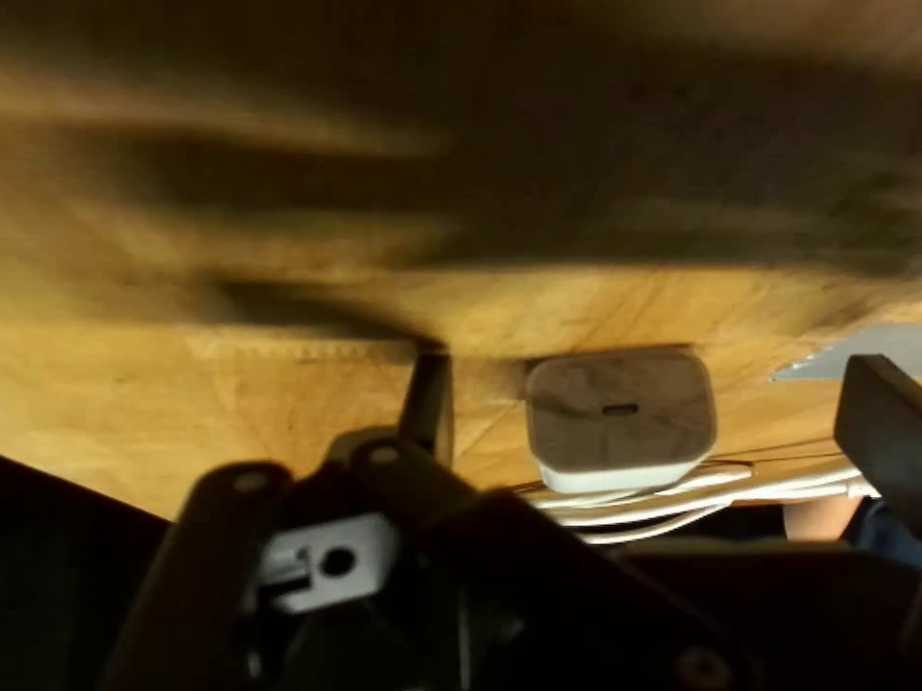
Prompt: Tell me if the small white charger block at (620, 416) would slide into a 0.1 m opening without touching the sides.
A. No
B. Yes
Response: B

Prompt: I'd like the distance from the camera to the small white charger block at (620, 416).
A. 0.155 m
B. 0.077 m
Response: A

